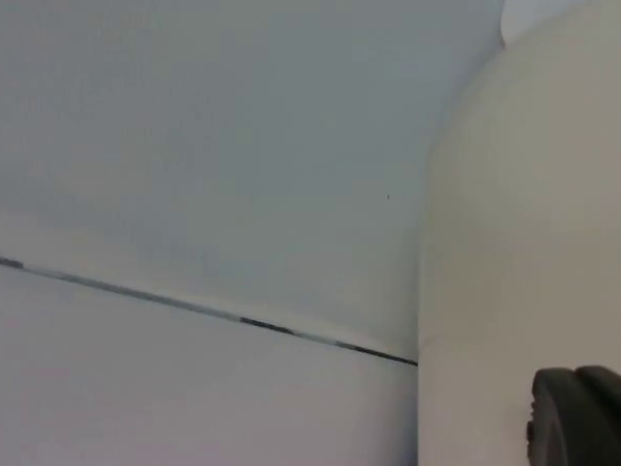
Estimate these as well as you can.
pixel x=501, y=1 depth estimate (cm) ... 54.5
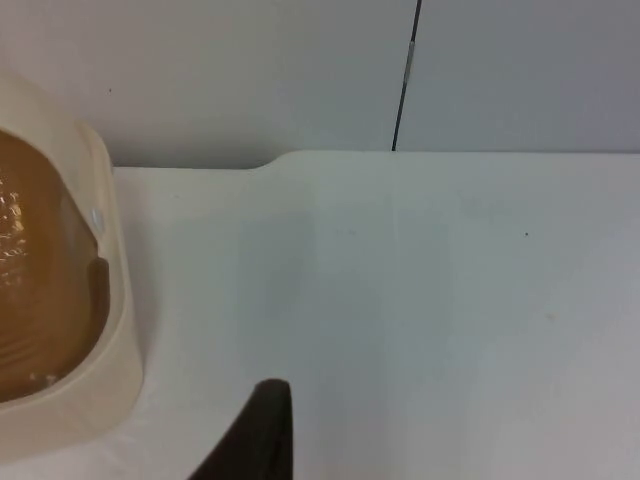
pixel x=188, y=185 depth estimate (cm) ... 65.4
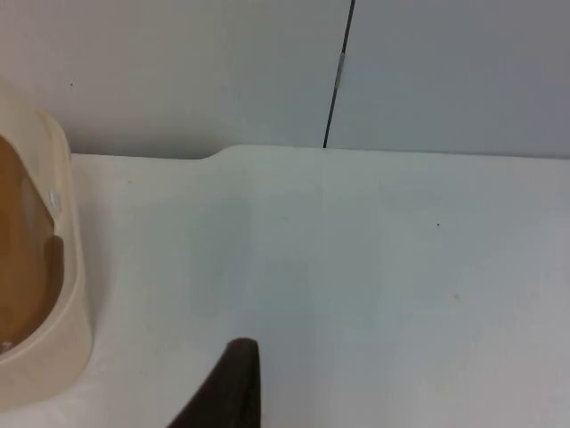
the table seen at x=356, y=249 depth estimate (cm) ... 60.5
